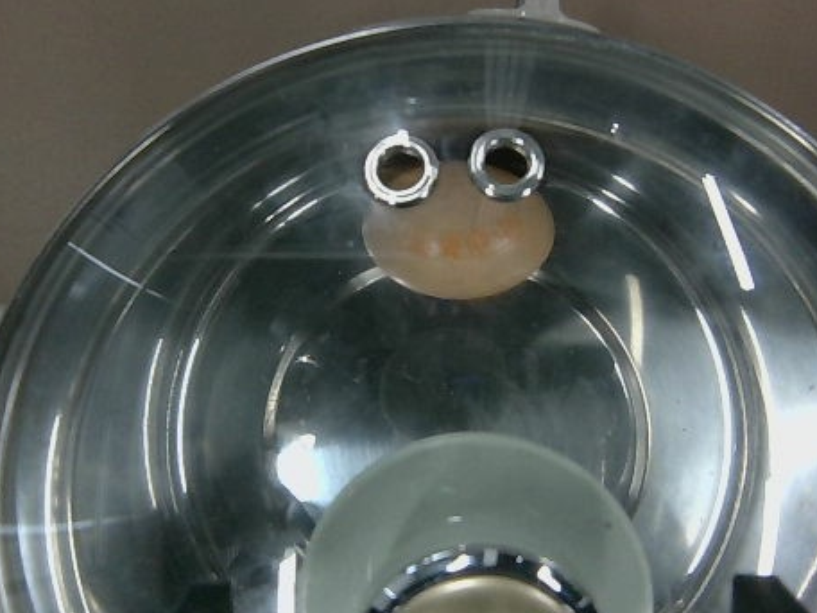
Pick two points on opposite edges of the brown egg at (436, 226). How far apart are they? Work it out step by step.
True size ≈ 5.5 cm
Opposite edges: (374, 202), (540, 266)
Size in the image = √((540 - 374)² + (266 - 202)²) = 178 px
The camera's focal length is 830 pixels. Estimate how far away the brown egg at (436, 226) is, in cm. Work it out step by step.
Depth = focal length · true size / size in the image = 830 · 5.5 / 178 = 25.6 cm
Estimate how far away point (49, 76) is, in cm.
31.9
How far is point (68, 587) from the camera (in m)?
0.21
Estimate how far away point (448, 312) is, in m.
0.28
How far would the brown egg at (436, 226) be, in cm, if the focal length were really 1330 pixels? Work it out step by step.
Depth = focal length · true size / size in the image = 1330 · 5.5 / 178 = 41.1 cm
